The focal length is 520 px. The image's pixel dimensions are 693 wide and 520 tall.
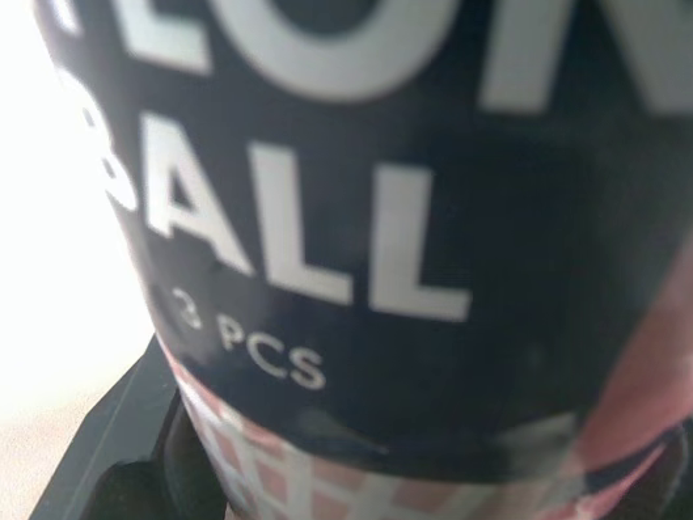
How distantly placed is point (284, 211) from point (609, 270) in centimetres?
2.3

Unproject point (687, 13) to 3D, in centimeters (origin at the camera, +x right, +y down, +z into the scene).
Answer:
(1.8, -1.3, 2.8)

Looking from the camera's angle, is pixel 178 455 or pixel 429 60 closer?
pixel 429 60

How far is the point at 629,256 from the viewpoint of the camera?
1.35 inches

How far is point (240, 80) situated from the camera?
34mm

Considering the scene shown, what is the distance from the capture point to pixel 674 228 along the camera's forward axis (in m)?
0.03

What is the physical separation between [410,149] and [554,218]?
0.40 inches

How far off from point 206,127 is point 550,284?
2.6 cm

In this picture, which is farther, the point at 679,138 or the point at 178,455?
the point at 178,455

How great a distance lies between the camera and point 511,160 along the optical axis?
3.1 centimetres

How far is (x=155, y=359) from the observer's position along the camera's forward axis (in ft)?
0.21

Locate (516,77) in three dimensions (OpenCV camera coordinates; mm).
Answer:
(10, -10, 30)

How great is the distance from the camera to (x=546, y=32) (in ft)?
0.09

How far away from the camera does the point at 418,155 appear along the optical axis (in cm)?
3.2

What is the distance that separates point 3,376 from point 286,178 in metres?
0.11

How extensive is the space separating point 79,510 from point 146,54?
1.74 inches

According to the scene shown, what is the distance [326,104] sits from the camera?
3.3 cm

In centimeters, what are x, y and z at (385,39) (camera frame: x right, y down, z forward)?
(0.2, -1.3, 3.0)

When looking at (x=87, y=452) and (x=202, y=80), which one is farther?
(x=87, y=452)

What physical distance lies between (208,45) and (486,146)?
1.9cm

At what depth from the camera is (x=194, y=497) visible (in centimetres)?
6.2
